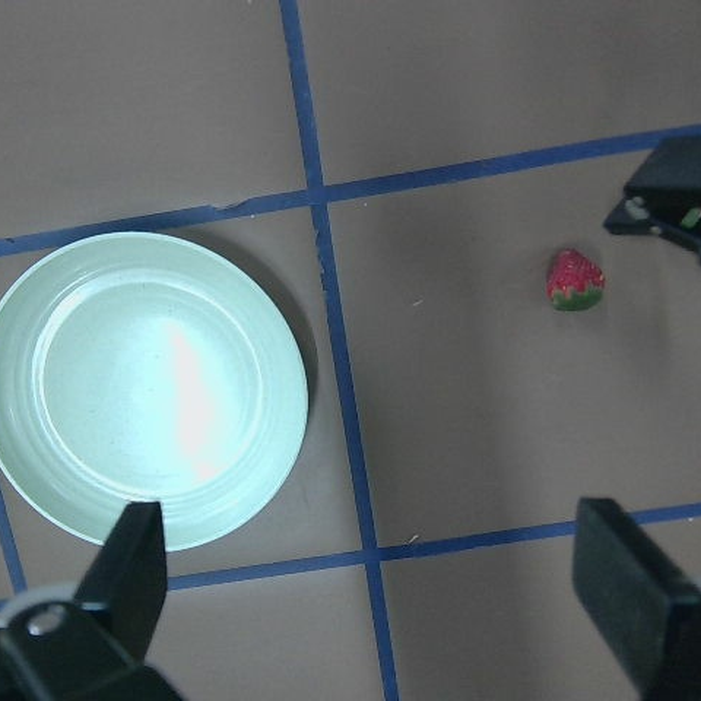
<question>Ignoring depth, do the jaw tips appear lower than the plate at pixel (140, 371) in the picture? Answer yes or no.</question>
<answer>yes</answer>
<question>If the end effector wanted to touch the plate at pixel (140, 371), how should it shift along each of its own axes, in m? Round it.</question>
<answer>0.13 to the left, then 0.03 down, then 0.26 forward</answer>
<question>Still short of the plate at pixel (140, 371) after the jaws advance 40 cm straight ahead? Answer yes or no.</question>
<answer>no</answer>
